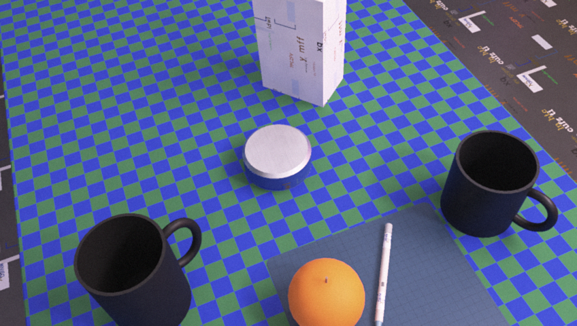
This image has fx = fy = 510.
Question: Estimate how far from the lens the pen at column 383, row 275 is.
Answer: 0.542m.

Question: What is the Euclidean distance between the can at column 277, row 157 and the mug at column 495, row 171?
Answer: 0.256m.

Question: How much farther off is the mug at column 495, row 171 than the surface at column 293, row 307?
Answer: 0.110m.

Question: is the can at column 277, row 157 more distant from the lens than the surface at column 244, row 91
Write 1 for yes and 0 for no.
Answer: 0

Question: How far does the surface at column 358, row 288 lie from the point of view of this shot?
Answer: 0.483m.

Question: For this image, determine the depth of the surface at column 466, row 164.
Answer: 0.593m.

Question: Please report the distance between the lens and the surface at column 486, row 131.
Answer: 0.550m.

